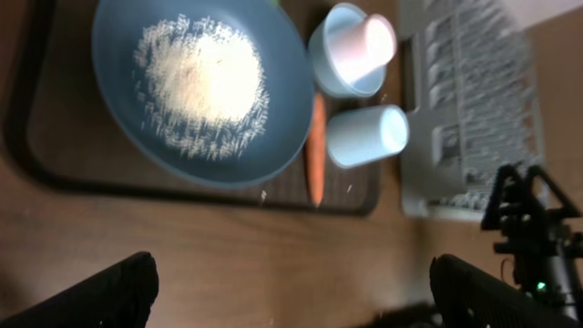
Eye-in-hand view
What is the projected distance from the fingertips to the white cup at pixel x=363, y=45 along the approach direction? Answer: 298 mm
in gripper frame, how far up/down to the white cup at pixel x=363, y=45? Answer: 46 mm up
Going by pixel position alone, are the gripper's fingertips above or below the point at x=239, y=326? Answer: above
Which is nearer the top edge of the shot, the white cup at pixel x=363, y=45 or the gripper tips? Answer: the white cup at pixel x=363, y=45
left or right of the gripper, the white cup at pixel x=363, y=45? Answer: right
